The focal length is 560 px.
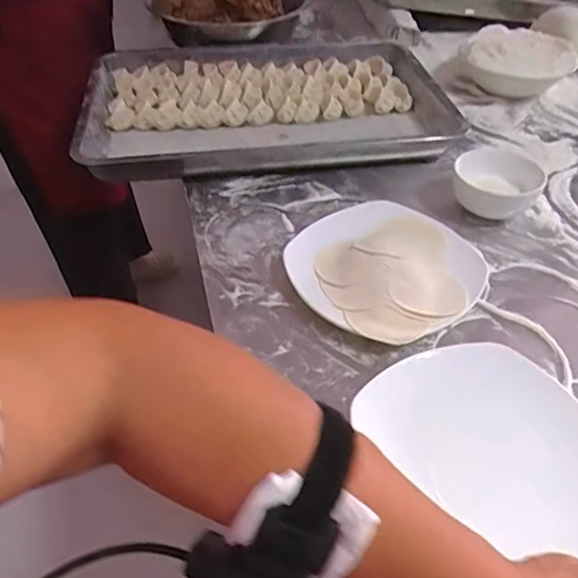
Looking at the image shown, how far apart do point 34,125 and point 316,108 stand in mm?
481

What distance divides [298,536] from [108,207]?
1.106 metres

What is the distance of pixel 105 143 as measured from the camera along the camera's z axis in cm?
77.4

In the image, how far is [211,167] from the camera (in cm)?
70.0

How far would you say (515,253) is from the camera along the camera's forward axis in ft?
2.018

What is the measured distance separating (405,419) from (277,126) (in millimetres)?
510

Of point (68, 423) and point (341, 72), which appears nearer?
point (68, 423)

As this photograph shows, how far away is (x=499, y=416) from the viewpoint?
44.1 cm

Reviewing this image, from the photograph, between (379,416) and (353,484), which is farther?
(379,416)

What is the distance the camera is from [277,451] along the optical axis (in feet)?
0.829

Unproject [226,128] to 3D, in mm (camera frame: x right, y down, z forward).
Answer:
(-89, -231, 810)

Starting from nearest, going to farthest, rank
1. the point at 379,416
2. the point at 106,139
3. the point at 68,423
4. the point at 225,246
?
the point at 68,423, the point at 379,416, the point at 225,246, the point at 106,139

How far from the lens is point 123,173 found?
2.183 ft

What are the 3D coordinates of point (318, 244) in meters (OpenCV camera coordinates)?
(0.032, -0.047, 0.595)

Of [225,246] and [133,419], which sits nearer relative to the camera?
[133,419]

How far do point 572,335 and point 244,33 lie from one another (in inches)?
28.25

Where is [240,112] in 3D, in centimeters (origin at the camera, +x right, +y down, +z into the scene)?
(-7.1, -25.8, 82.1)

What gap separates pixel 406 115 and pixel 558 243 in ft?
1.090

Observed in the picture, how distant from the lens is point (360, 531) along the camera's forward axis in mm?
245

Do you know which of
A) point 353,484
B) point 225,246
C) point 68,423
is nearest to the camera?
point 68,423

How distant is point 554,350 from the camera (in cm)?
51.2

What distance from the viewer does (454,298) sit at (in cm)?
52.9

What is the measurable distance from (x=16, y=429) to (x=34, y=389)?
0.016 meters
